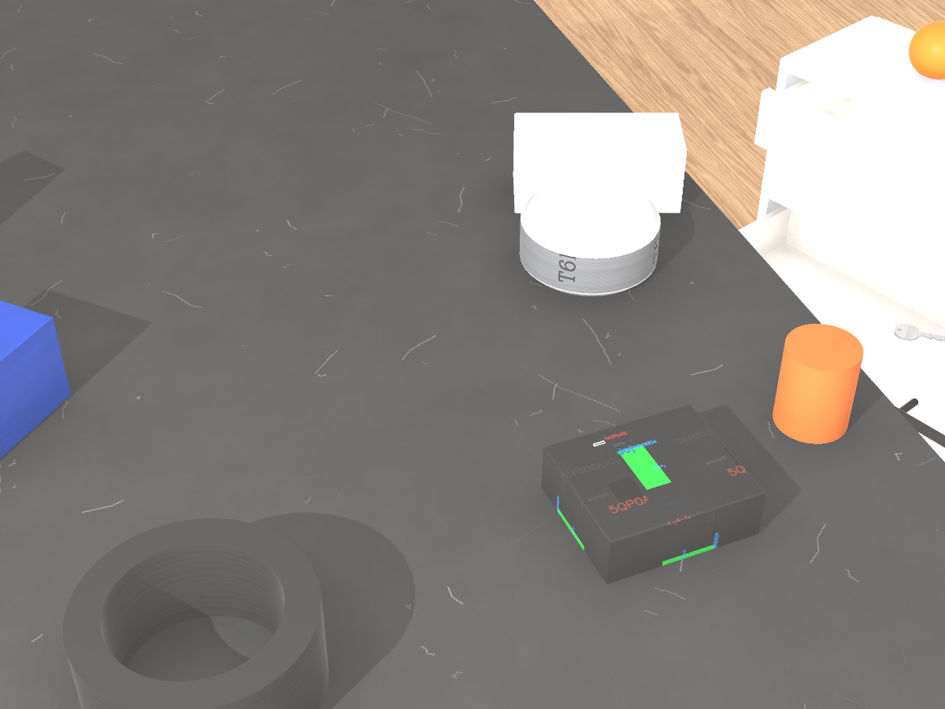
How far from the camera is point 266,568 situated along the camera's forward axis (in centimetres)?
61.1

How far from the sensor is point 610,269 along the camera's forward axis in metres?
0.829

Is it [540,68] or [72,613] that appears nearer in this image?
[72,613]

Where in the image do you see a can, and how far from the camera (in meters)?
(589, 237), 0.831 meters

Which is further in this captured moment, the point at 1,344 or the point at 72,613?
the point at 1,344

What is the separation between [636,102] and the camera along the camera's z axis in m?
2.398

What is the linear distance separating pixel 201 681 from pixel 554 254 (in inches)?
14.37

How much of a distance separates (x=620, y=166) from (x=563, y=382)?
0.594ft

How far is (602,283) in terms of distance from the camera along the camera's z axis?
0.834 meters

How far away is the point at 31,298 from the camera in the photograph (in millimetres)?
843

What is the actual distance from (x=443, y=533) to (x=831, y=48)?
43.33 inches

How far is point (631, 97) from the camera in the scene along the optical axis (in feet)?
7.920

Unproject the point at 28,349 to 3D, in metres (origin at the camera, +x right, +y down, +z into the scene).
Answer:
(-0.229, -0.003, 0.727)

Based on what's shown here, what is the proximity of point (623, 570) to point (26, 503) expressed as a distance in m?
0.299

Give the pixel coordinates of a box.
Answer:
(650, 492)

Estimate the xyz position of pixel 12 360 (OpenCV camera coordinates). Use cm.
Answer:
(-23.5, 0.3, 71.8)

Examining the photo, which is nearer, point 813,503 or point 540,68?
point 813,503

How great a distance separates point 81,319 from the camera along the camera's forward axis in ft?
2.712

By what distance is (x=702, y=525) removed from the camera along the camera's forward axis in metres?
0.665
